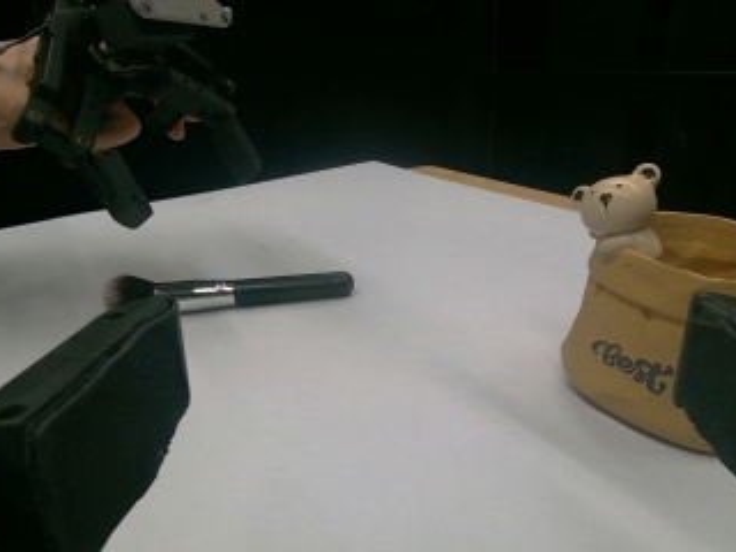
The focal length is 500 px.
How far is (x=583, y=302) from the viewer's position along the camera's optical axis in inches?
8.61

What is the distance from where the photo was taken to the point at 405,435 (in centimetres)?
21.5

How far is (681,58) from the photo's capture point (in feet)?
5.103

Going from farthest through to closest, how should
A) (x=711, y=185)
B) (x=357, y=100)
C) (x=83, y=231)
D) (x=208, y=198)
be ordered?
(x=711, y=185) > (x=357, y=100) > (x=208, y=198) > (x=83, y=231)

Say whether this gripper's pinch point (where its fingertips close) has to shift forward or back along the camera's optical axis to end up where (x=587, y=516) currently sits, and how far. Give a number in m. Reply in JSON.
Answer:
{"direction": "forward", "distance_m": 0.060}

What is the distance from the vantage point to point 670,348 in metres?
0.181

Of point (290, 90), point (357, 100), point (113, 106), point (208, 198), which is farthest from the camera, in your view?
point (357, 100)

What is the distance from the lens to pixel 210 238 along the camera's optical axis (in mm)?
469

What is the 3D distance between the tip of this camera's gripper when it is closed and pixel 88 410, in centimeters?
6.9

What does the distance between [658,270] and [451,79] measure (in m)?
1.519

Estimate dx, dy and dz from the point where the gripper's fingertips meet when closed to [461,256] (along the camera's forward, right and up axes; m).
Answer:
(0.284, 0.062, 0.022)

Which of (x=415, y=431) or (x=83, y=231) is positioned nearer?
(x=415, y=431)

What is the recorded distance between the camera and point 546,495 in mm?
181

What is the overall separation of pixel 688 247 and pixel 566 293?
110 millimetres

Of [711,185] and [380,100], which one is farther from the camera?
[711,185]

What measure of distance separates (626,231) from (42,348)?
1.051 feet

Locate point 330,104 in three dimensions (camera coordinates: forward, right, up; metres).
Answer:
(1.298, -0.097, 0.444)

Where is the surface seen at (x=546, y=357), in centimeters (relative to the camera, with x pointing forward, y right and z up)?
(26.3, 9.5, -4.3)

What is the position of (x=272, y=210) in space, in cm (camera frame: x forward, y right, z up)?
(54.1, -10.2, 7.1)

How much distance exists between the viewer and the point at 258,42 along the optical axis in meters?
1.132

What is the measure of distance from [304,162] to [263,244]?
2.955ft

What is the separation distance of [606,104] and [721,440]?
1568 millimetres

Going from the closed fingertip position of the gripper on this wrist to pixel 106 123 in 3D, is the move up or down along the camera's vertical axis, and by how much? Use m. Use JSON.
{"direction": "up", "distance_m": 0.093}

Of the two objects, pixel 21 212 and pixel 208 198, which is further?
pixel 21 212

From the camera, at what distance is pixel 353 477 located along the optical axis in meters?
0.196

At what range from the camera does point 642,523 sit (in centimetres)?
16.8

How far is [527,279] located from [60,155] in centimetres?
29.1
